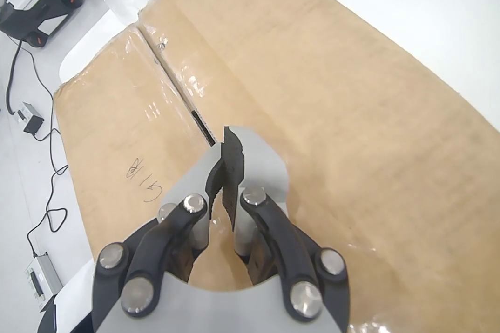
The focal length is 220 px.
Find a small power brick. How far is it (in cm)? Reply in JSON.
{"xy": [27, 116], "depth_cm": 139.4}
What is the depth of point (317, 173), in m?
0.116
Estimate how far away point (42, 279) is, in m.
1.053
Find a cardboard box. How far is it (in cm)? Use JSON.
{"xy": [401, 178], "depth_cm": 10.3}
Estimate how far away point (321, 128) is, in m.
0.121
